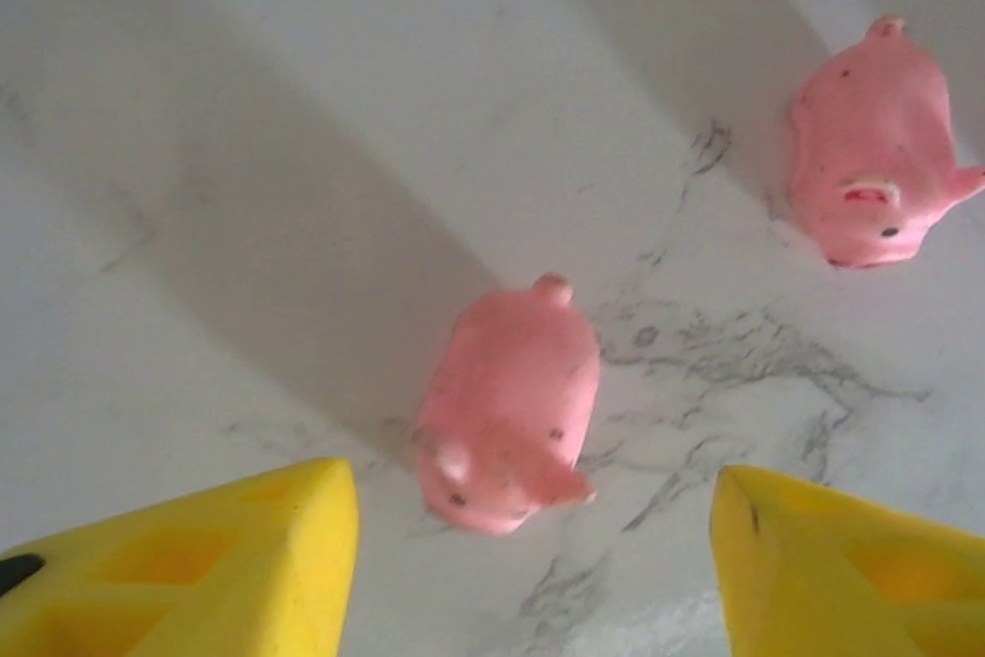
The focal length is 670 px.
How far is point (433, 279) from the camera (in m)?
0.137
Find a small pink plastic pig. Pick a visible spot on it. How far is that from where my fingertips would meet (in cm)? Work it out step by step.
Where the fingertips would meet: pixel (538, 498), depth ~ 9.5 cm
Small pink plastic pig: pixel (508, 426), depth ~ 11.2 cm
Forward = object depth - fingertip depth = 11.2 - 9.5 = 1.7 cm
Right of the fingertips ~ -0.5 cm
Down from the fingertips ~ -0.7 cm
Total distance = sqrt(forward**2 + right**2 + down**2) = sqrt(1.7**2 + (-0.5)**2 + (-0.7)**2) = 1.9 cm
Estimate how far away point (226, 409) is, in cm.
12.8
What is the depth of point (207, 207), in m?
0.129
